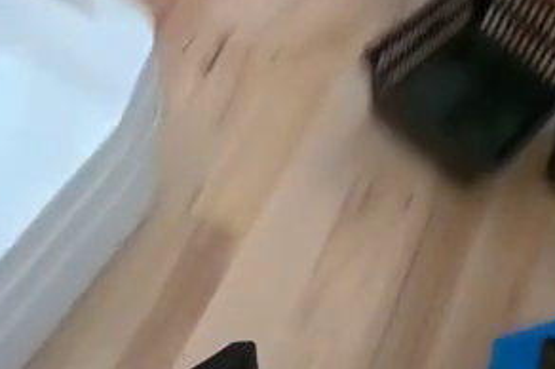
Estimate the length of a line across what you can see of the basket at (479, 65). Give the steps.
True size: about 12.1 cm
Edges: (420, 10), (541, 123)
Apparent size = sqrt((541 - 420)^2 + (123 - 10)^2) = 166 px
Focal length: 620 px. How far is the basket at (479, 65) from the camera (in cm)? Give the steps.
Depth = focal length * true size / apparent size = 620 * 12.1 / 166 = 45.2 cm
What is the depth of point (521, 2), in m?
0.45
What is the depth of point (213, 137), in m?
0.40
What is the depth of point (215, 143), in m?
0.40
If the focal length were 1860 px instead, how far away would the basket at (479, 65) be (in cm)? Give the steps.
Depth = focal length * true size / apparent size = 1860 * 12.1 / 166 = 135.6 cm
